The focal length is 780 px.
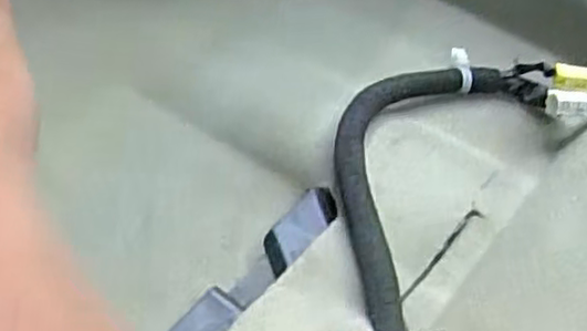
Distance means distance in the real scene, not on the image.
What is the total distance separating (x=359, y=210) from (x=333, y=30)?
0.220m

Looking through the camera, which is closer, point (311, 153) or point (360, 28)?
point (311, 153)

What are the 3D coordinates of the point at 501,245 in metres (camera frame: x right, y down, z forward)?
(0.129, 0.049, 0.479)

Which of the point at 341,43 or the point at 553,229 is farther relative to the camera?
the point at 341,43

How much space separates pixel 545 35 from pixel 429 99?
0.136 meters

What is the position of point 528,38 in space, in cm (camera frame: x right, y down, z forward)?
(19.6, -10.6, 64.6)

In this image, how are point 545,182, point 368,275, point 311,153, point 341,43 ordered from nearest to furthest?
point 368,275 < point 545,182 < point 311,153 < point 341,43

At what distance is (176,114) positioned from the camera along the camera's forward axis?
2.013 feet

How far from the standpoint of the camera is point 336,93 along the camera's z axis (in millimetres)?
578

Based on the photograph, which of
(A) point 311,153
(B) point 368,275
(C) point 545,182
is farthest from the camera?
(A) point 311,153

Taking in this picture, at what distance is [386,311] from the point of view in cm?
45.4

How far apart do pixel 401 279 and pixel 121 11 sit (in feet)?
1.318

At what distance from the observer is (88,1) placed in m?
0.727

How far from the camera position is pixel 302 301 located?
1.517 feet

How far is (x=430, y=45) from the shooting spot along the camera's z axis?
615 millimetres

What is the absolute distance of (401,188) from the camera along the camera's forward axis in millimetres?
518

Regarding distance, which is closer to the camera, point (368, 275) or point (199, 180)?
point (368, 275)

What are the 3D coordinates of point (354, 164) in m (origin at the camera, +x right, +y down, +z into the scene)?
(0.039, -0.001, 0.499)

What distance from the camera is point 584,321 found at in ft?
1.379

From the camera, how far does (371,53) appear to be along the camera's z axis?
23.71 inches

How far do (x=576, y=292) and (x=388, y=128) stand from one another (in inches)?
6.94

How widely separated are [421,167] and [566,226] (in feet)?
0.351

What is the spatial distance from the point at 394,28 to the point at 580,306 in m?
0.293
